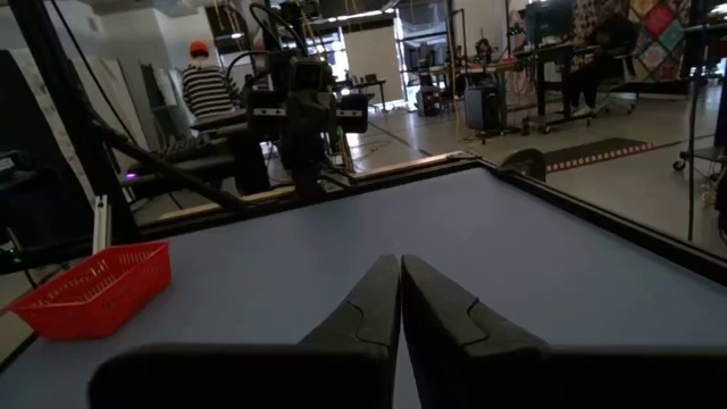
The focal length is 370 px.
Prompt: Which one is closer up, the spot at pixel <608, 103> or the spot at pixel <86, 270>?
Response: The spot at pixel <86, 270> is nearer the lens.

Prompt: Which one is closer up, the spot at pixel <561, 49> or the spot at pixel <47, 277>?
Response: The spot at pixel <47, 277> is nearer the lens.

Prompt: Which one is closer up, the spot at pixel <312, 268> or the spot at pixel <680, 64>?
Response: The spot at pixel <312, 268> is nearer the lens.

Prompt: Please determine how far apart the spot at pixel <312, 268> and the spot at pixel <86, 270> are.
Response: Close to 32.2cm.

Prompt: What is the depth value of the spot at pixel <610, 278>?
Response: Approximately 37.6cm.

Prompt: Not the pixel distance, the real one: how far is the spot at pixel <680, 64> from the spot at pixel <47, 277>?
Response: 520.3cm

